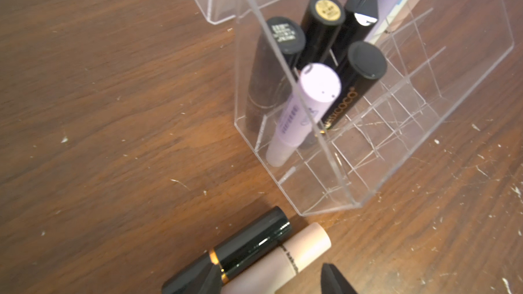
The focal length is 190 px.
Operator: How far past the fingertips, in the pointing direction, is the black tube near (255, 238)?
Robot: 1.0 in along the approach axis.
Operator: So is the pink tube near (303, 248) left of the fingers, or right of them?
Robot: I'm going with right.
Operator: How far to the left or right of where the gripper is pointing is the black tube near (255, 238)?
Robot: It's 0.3 in left.
Operator: Depth reading at the pink tube near (303, 248)?
Robot: It's about 4.8 in away.
